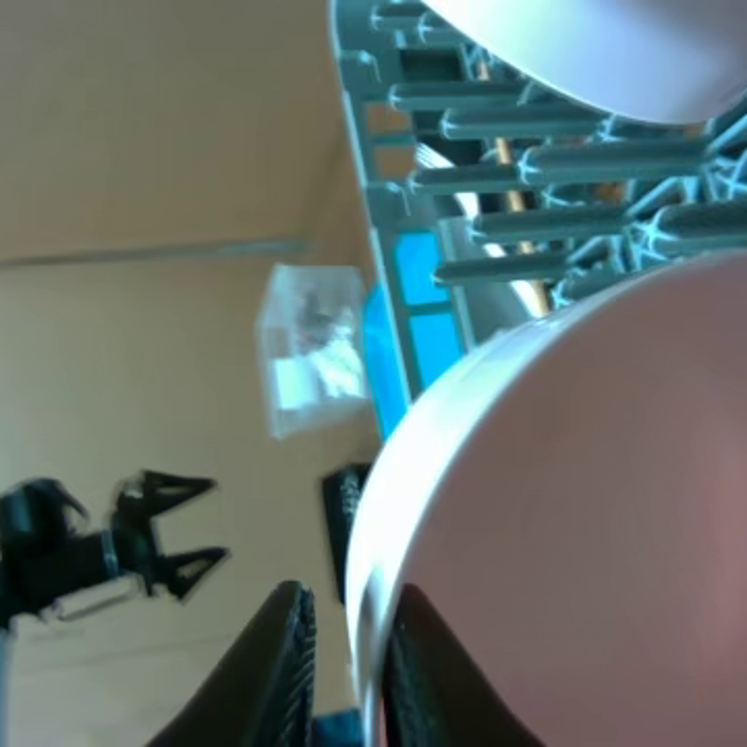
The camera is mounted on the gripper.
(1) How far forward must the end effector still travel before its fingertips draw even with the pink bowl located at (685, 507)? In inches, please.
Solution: Roughly 2.0in.
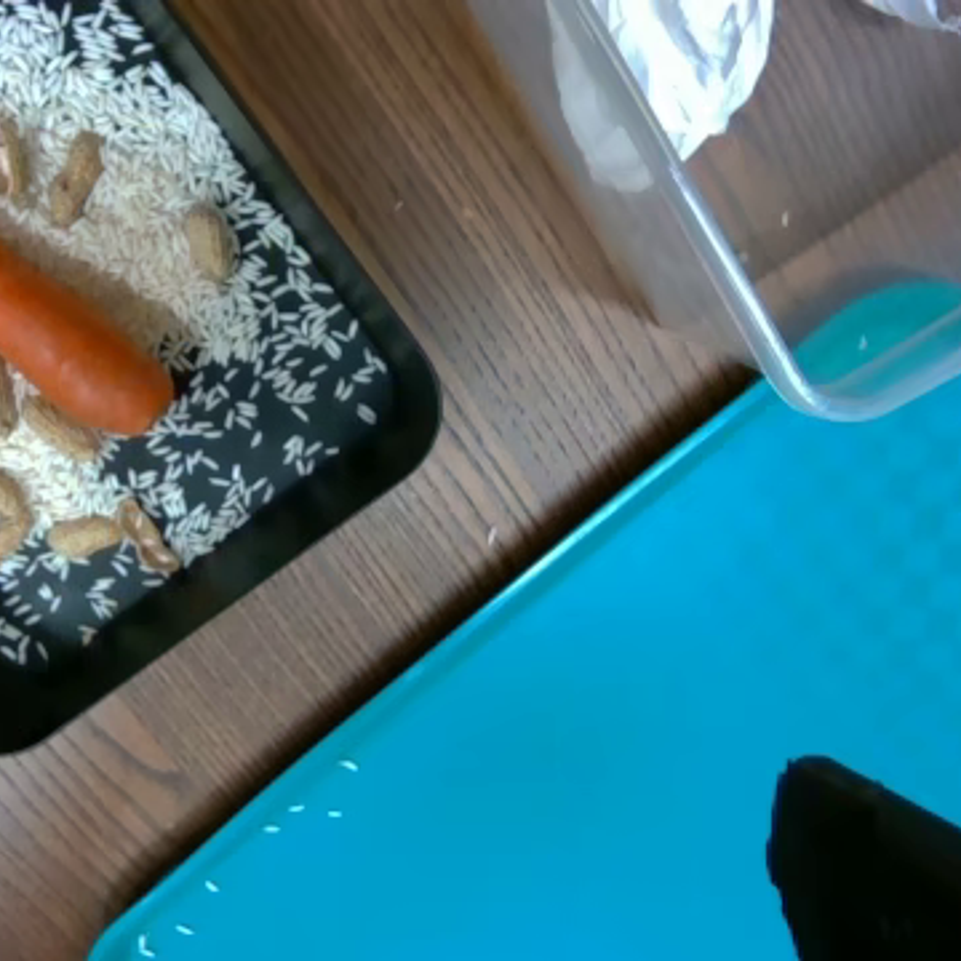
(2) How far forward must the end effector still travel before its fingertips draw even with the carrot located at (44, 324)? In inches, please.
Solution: Roughly 6.7in.
